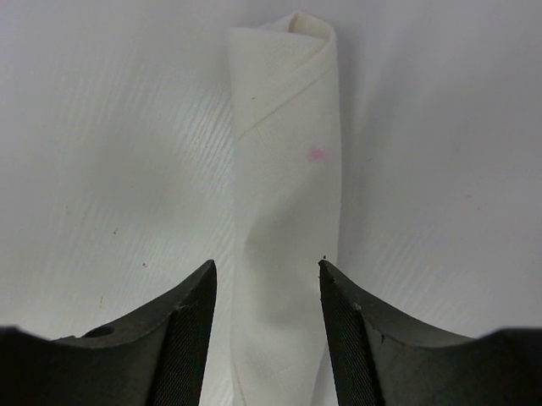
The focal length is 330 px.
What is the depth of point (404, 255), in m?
0.197
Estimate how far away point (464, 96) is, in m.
0.169
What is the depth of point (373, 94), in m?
0.175
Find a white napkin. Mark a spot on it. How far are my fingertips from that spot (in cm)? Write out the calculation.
Where the fingertips would meet: pixel (265, 250), depth ≈ 14.9 cm
White napkin: pixel (283, 61), depth ≈ 15.4 cm
Ahead = object depth − fingertip depth = 15.4 − 14.9 = 0.5 cm
Right of the fingertips ≈ 0.8 cm
Down from the fingertips ≈ -8.7 cm
Straight-line distance = √(ahead² + right² + down²) = √(0.5² + 0.8² + (-8.7)²) = 8.8 cm
